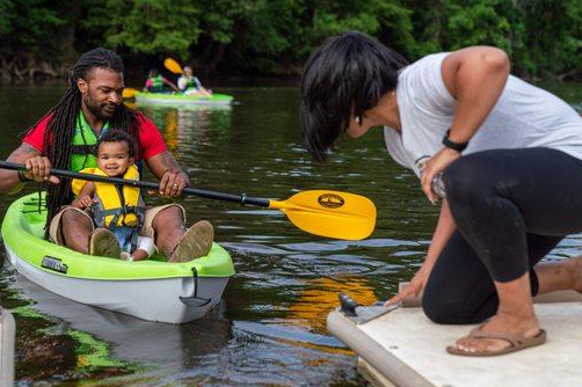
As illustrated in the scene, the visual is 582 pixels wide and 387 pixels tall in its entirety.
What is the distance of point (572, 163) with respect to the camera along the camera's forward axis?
3.00 meters

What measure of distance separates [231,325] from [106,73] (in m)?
1.52

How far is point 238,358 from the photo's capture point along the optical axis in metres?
4.04

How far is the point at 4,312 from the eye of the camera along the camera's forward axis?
347 cm

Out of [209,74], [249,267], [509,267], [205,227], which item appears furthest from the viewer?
[209,74]

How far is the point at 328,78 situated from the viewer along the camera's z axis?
121 inches

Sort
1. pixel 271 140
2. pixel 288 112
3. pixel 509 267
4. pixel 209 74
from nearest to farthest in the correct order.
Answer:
pixel 509 267 < pixel 271 140 < pixel 288 112 < pixel 209 74

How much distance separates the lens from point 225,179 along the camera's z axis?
967cm

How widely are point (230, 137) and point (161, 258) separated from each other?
364 inches

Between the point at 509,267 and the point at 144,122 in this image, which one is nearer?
the point at 509,267

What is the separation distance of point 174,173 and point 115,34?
94.8ft

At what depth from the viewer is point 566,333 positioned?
3.35 m

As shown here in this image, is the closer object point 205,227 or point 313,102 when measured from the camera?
point 313,102

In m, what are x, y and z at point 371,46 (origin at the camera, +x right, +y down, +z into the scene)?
(0.25, -0.45, 3.12)

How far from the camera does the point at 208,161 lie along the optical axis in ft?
36.7

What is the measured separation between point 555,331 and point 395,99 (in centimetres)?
96

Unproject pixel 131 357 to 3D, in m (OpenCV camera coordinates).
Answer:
(-0.64, 0.66, 4.04)

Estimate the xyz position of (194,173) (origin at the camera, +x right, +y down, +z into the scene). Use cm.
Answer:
(-97, -20, 1015)

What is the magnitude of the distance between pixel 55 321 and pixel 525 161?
2.48 m

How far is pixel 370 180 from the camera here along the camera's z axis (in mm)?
9923

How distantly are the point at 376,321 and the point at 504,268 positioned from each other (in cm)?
64

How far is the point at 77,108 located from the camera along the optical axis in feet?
17.4

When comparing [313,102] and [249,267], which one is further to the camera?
[249,267]
